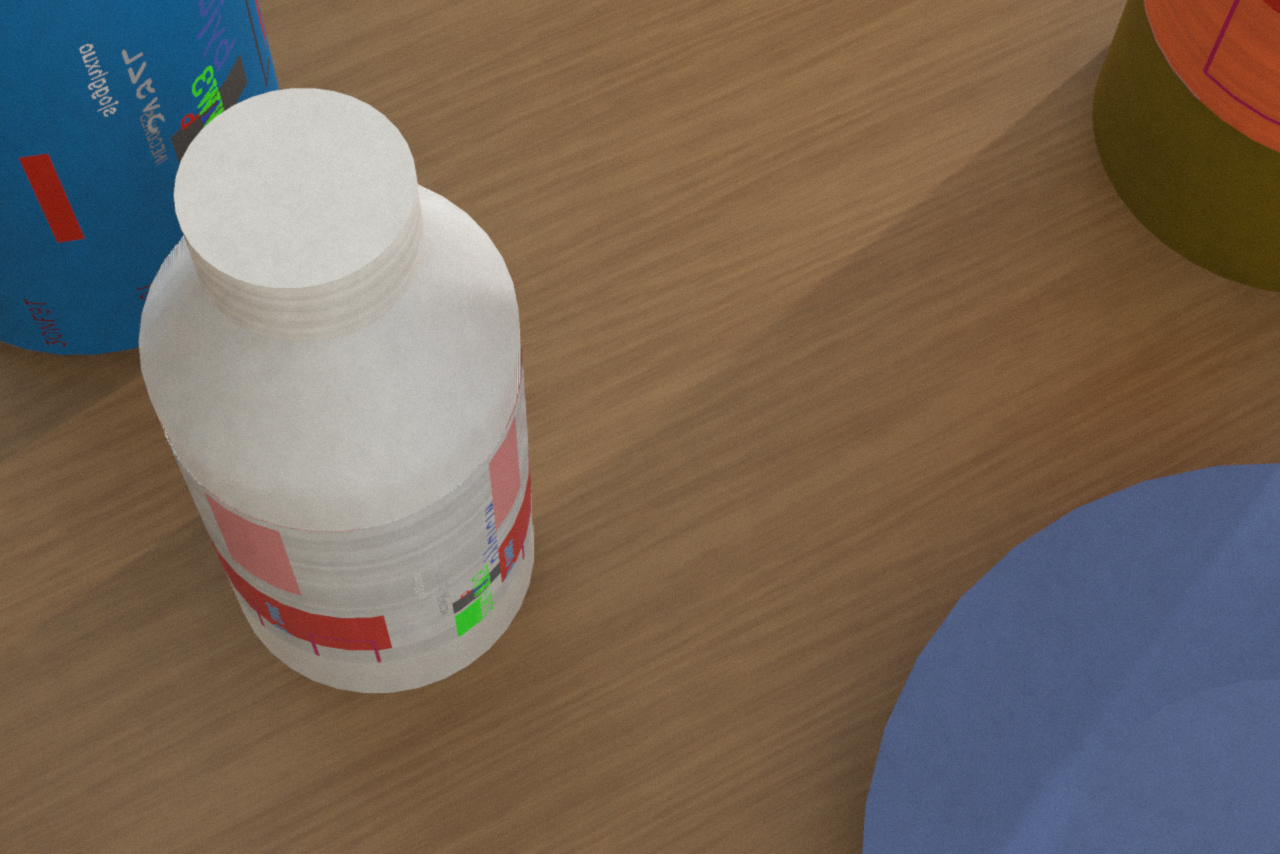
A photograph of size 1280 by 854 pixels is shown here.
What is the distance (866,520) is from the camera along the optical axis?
34.5 centimetres

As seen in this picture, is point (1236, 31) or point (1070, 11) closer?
point (1236, 31)

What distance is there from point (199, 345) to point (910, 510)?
144 mm

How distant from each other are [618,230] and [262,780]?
12.4 centimetres

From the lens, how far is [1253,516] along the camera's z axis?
0.328 meters

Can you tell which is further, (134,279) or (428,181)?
(428,181)

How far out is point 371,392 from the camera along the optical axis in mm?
252

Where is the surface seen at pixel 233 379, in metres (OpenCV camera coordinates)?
(-0.053, -0.006, 0.251)

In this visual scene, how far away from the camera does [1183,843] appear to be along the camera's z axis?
0.315m

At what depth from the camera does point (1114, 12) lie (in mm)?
399

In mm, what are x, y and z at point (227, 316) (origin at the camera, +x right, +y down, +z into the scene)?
(-53, -14, 245)

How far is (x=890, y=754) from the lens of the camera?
304 millimetres

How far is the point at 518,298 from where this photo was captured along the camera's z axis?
0.365 m

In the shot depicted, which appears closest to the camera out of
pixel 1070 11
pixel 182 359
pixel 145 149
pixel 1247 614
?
pixel 182 359

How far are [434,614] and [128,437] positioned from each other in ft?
0.265

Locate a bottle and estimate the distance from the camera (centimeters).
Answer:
(343, 393), 25.0 centimeters

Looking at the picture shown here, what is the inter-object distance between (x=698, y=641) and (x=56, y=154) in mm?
133

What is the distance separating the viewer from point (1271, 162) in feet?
1.109
